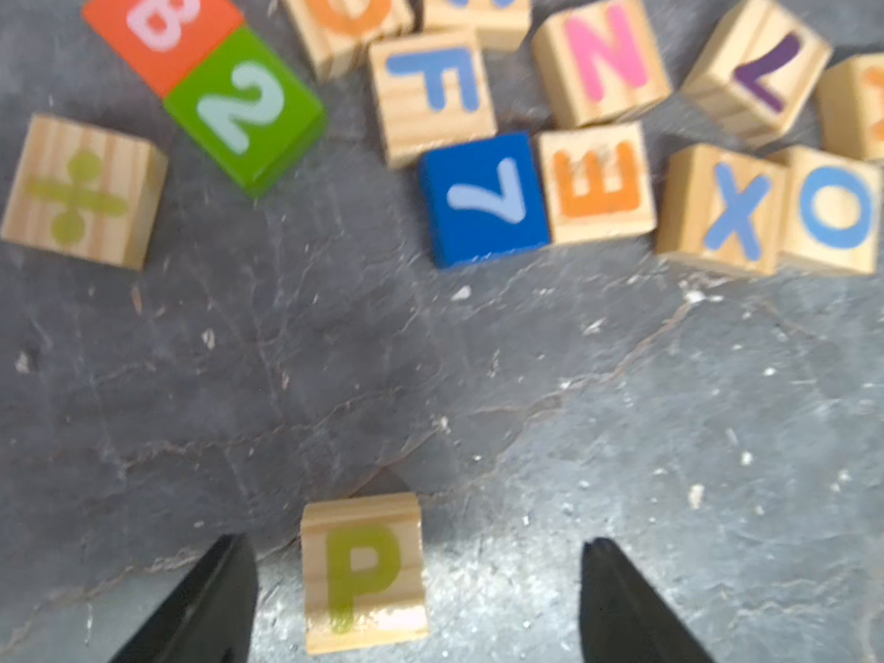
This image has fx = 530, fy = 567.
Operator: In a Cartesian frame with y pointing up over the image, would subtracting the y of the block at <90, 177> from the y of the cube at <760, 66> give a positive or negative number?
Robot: positive
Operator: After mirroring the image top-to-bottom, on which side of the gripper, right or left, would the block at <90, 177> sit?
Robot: left
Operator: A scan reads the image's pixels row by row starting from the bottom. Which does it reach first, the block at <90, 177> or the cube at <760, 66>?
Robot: the block
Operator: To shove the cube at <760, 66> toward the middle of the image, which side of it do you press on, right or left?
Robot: right
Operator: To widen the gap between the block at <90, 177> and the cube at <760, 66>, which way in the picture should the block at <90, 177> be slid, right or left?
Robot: left
